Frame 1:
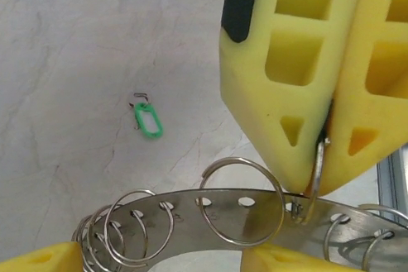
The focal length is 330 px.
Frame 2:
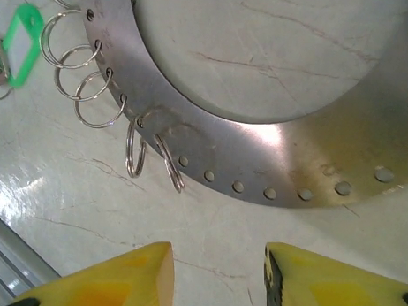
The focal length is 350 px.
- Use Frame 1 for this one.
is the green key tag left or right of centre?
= left
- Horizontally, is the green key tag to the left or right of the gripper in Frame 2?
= left
